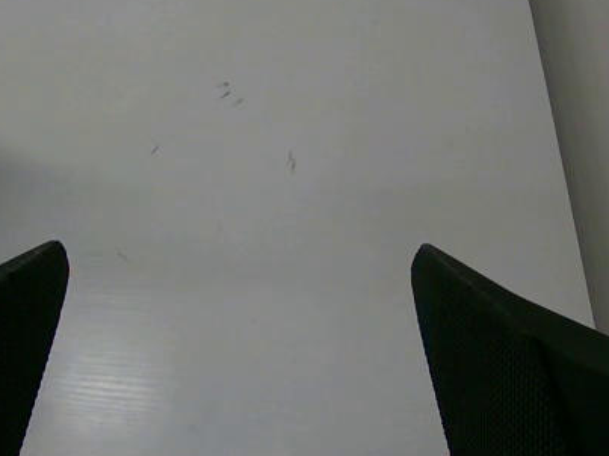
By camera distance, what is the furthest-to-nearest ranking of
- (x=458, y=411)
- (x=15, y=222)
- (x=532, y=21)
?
(x=532, y=21) > (x=15, y=222) > (x=458, y=411)

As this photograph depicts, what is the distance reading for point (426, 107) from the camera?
1.719ft

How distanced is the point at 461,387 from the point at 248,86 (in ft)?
1.446

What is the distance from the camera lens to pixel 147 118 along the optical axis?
504 mm

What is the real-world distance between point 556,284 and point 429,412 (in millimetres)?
142

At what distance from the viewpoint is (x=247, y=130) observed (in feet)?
1.660

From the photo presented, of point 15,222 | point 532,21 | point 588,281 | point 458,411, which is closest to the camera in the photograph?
point 458,411

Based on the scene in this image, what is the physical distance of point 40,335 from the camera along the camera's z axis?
5.11 inches

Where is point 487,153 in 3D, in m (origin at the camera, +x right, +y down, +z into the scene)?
(0.155, -0.064, 0.512)

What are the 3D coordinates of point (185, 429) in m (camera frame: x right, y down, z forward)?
(-0.084, 0.141, 0.423)

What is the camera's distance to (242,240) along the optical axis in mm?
473

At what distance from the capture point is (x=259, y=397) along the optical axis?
43.4cm

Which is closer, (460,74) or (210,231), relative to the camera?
(210,231)

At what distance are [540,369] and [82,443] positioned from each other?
402mm

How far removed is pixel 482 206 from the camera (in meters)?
0.495

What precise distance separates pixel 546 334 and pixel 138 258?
1.332 ft

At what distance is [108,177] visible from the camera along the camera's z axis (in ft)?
1.586

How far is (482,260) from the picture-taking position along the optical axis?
0.479 metres

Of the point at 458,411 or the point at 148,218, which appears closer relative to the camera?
the point at 458,411

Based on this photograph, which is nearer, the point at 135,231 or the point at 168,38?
the point at 135,231

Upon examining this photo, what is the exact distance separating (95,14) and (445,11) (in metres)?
0.334

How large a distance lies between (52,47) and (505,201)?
0.425 m

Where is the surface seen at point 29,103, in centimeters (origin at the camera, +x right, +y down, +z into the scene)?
(-24.4, -11.0, 50.2)
